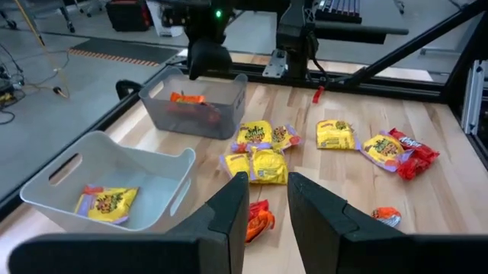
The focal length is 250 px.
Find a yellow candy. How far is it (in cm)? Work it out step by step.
Position in the image: (336, 138)
Endpoints: (316, 134), (354, 134)
Apparent span = 354 - 316 = 38 px
Real span: about 7.0 cm
Distance = focal length * real span / apparent span = 250 * 7.0 / 38 = 46.1 cm
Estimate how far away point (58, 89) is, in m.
2.38
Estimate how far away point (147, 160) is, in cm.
40.1
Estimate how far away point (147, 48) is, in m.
3.19
